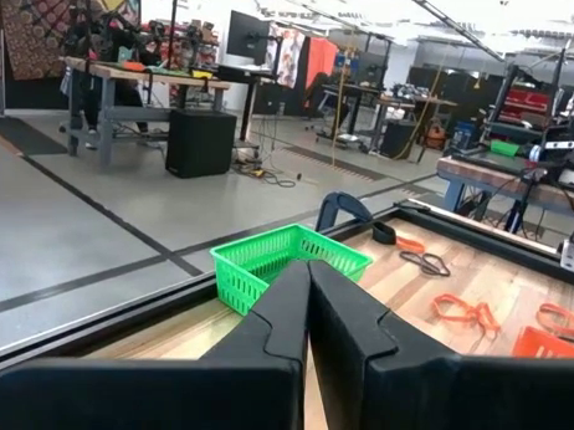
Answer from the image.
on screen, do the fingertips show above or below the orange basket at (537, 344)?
The fingertips appear above the orange basket at (537, 344) in the frame.

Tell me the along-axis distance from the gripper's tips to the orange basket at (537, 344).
Something like 0.204 m.

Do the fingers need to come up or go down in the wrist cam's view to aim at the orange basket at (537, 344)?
I'd say down.

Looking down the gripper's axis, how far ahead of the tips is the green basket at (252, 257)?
Around 0.311 m forward.

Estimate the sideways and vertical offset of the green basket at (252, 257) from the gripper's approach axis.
It's 0.034 m left and 0.150 m down.

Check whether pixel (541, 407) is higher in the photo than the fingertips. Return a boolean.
False.

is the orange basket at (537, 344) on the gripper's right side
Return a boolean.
true

